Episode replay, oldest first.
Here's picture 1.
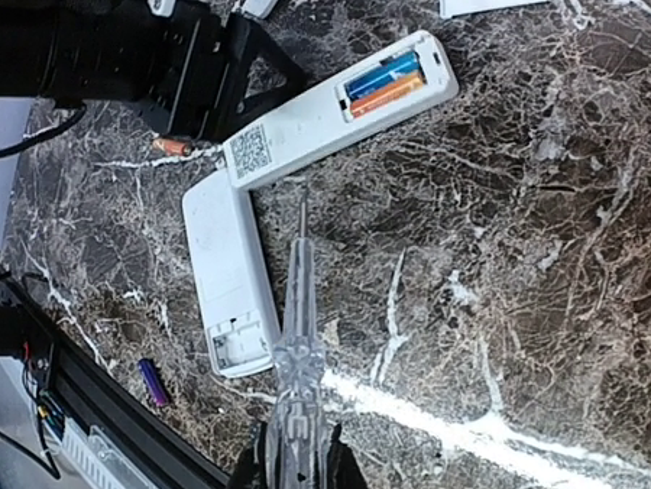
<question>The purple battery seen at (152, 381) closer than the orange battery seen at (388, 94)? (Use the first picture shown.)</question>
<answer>No.</answer>
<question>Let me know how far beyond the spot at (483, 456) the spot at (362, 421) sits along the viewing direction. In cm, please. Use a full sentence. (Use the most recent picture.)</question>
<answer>Compared with the spot at (483, 456), the spot at (362, 421) is farther from the lens by 4.0cm.</answer>
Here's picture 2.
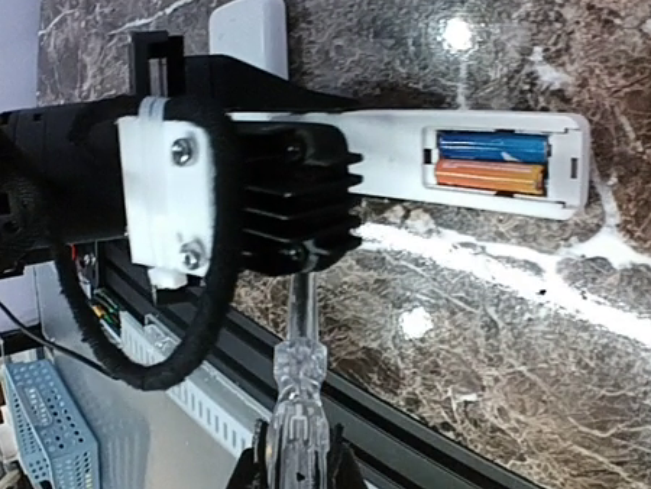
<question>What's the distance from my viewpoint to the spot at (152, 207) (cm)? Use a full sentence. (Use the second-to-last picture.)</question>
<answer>The spot at (152, 207) sits 38.8cm from the camera.</answer>
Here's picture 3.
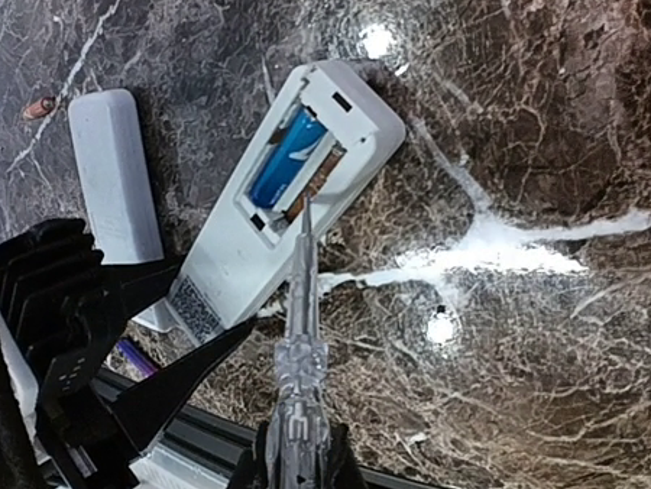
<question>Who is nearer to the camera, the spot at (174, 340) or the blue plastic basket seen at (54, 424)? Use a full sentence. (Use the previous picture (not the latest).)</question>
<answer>Between the spot at (174, 340) and the blue plastic basket seen at (54, 424), the one that comes first in depth is the spot at (174, 340).</answer>
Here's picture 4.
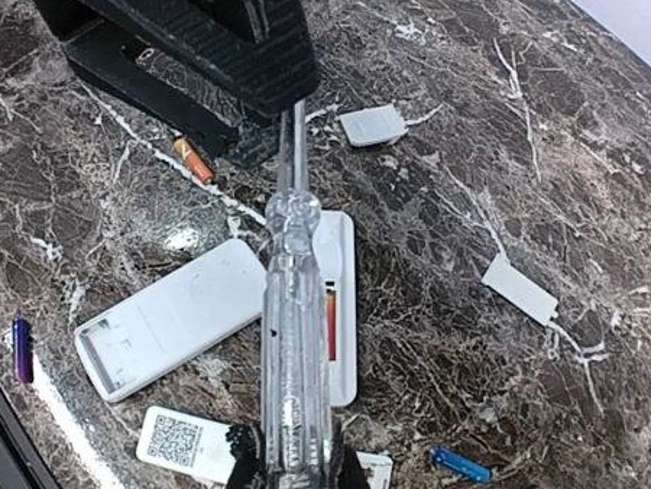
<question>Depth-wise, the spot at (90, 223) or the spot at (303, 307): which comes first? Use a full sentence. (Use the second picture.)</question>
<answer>Depth-wise, of the spot at (90, 223) and the spot at (303, 307), the nearer is the spot at (303, 307).</answer>
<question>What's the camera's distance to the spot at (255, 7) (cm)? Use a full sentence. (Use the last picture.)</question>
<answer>The spot at (255, 7) lies at roughly 9.9cm from the camera.</answer>
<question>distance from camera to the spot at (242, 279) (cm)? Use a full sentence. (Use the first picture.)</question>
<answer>The range from the camera to the spot at (242, 279) is 29.7cm.</answer>
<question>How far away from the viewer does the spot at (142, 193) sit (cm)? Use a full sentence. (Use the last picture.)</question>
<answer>The camera is separated from the spot at (142, 193) by 34.7cm.</answer>
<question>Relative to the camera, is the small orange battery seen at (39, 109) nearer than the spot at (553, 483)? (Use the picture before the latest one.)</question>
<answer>No.</answer>
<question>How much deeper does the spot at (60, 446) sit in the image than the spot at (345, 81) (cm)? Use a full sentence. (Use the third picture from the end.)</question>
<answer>Taking the spot at (345, 81) as the reference, the spot at (60, 446) is farther away by 35.3cm.</answer>
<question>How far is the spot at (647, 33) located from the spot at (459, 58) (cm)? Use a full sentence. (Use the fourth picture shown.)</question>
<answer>The actual distance between the spot at (647, 33) and the spot at (459, 58) is close to 28.8cm.</answer>
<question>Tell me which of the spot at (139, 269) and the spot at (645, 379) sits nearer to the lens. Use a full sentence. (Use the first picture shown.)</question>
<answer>Looking at the spot at (139, 269) and the spot at (645, 379), the camera sits closer to the spot at (645, 379).</answer>
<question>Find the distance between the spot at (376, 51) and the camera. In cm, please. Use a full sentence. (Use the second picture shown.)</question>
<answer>Looking through the camera, the spot at (376, 51) is about 21.4cm away.</answer>
